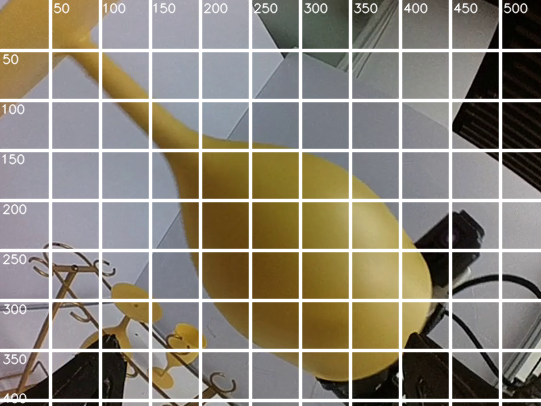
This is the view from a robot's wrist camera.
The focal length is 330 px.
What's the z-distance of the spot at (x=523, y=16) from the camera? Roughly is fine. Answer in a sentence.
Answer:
The distance from the camera to the spot at (x=523, y=16) comes out to 116 cm.
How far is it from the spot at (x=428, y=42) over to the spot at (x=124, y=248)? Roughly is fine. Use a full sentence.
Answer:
Measured point to point, the spot at (x=428, y=42) and the spot at (x=124, y=248) are 161 cm apart.
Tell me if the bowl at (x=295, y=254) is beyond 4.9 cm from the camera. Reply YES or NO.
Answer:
YES
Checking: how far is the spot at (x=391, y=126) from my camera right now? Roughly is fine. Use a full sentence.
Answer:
The spot at (x=391, y=126) appears at a camera distance of 85 cm.
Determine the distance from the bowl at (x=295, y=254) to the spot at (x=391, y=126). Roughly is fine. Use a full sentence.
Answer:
Between the bowl at (x=295, y=254) and the spot at (x=391, y=126), the distance is 84 cm.
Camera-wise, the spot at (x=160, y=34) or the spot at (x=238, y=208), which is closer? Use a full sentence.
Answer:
Of the spot at (x=160, y=34) and the spot at (x=238, y=208), the shallower in depth is the spot at (x=238, y=208).
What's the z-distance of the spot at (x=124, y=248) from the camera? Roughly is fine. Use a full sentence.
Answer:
The camera is separated from the spot at (x=124, y=248) by 87 cm.
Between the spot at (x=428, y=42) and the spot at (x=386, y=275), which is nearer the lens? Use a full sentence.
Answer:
Weighing the spot at (x=386, y=275) against the spot at (x=428, y=42) for camera distance, the nearer is the spot at (x=386, y=275).
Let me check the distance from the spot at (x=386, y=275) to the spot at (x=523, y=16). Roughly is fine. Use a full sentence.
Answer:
Between the spot at (x=386, y=275) and the spot at (x=523, y=16), the distance is 191 cm.
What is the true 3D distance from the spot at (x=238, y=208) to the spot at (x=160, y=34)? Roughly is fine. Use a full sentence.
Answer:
The segment joining the spot at (x=238, y=208) and the spot at (x=160, y=34) has a length of 61 cm.
